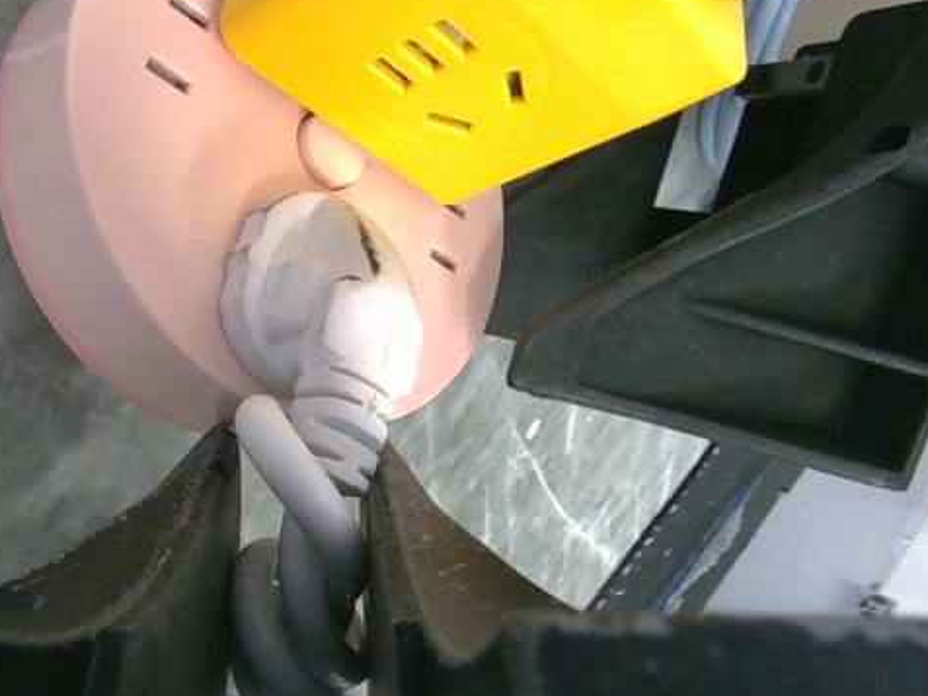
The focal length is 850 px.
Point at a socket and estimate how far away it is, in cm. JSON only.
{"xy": [492, 18], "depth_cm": 11.7}
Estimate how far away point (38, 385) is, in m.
0.181
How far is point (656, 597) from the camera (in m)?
0.457
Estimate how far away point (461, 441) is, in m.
0.291
